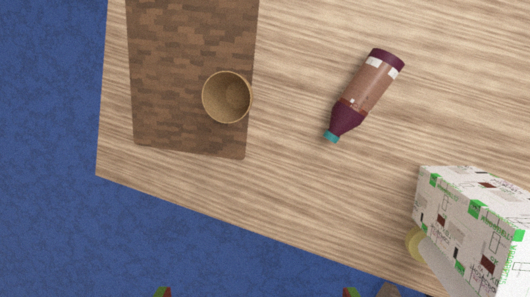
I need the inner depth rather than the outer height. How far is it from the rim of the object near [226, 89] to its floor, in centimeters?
9.2 cm
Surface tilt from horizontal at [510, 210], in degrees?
90°
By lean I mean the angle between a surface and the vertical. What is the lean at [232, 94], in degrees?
90°
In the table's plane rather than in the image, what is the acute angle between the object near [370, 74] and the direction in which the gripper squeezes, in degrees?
60°
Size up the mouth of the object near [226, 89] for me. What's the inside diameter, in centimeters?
8.2 cm
